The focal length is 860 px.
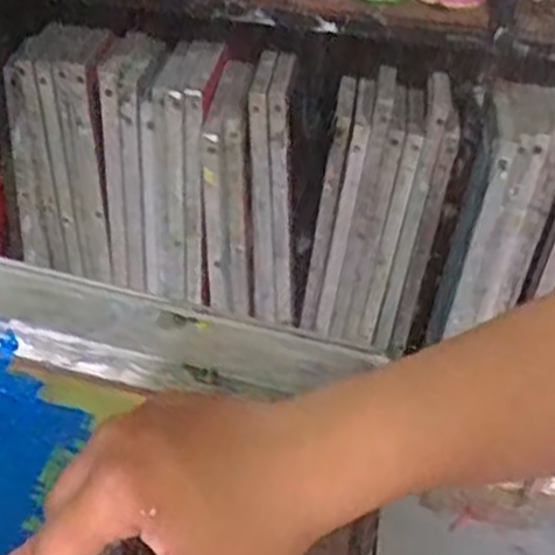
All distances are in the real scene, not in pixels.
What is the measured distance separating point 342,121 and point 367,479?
1012mm

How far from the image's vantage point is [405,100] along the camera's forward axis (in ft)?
4.09

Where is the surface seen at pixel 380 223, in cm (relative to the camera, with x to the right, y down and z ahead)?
(16.6, -8.8, 138.3)

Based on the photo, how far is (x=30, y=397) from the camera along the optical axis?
1.278 feet

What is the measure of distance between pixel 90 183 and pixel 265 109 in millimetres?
319

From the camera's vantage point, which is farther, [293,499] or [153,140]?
[153,140]

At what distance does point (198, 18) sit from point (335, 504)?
1.03 meters

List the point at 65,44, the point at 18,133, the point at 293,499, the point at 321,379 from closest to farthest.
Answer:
the point at 293,499 → the point at 321,379 → the point at 65,44 → the point at 18,133

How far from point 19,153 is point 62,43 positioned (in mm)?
232

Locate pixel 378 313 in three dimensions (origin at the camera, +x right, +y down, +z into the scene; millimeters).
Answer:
(175, 61, 1503)

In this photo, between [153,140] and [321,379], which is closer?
[321,379]

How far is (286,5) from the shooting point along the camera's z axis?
118.6 cm

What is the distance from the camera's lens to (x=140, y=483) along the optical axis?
277mm

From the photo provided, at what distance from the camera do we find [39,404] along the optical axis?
0.39 meters

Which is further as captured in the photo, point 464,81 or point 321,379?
point 464,81

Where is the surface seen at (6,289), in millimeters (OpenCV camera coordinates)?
(-129, 6, 403)

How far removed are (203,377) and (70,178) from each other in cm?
102.7

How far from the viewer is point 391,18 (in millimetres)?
1184

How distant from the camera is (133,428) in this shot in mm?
295

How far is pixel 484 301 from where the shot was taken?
4.442 feet

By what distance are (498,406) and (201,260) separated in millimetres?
1097

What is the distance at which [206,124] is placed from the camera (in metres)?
1.21

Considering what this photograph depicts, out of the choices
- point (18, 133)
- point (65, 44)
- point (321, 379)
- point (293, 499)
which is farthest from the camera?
point (18, 133)
